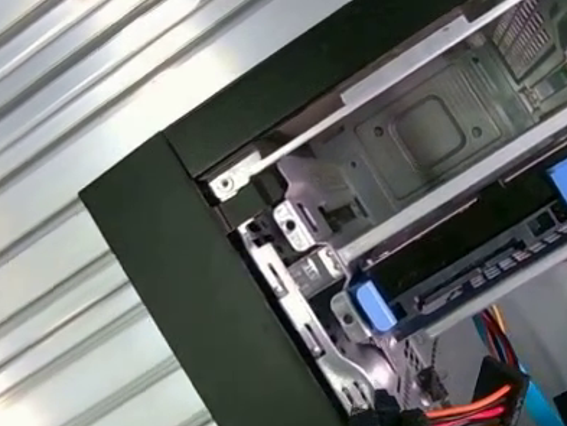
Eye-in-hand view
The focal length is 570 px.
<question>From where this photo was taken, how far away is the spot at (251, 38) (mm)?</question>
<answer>352 millimeters</answer>
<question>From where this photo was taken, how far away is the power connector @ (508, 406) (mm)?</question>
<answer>174 millimeters</answer>
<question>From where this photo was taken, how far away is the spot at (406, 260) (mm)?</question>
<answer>187 millimeters</answer>
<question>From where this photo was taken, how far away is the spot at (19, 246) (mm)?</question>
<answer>402 millimeters</answer>
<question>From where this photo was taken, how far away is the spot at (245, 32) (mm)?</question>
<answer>353 millimeters</answer>
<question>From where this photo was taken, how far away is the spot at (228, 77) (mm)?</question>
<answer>358 millimeters</answer>
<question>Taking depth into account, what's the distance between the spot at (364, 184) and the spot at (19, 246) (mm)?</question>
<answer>235 millimeters</answer>
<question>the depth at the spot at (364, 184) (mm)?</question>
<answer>335 millimeters</answer>
